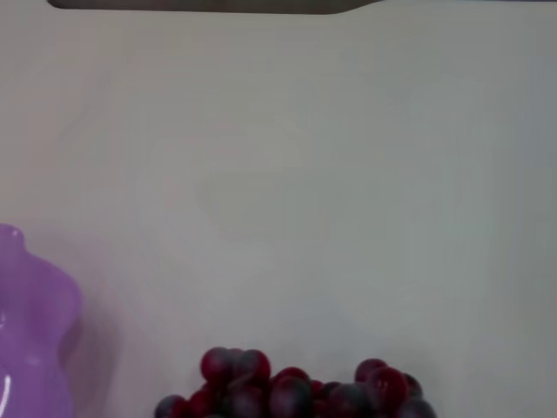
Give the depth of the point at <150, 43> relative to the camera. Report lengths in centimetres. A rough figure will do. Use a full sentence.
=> From the lens, the point at <150, 43> is about 54 centimeters away.
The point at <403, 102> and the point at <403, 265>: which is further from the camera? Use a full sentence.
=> Given the point at <403, 102> and the point at <403, 265>, the farther one from the lens is the point at <403, 102>.
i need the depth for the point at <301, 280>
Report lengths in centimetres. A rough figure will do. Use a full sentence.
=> The point at <301, 280> appears at a camera distance of 34 centimeters.
